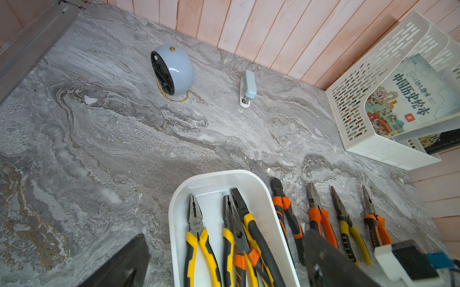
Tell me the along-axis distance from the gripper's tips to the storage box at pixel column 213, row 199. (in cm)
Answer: 15.9 cm
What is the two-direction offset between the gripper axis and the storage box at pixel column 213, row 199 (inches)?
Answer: Left: 0.9 in, down: 4.9 in
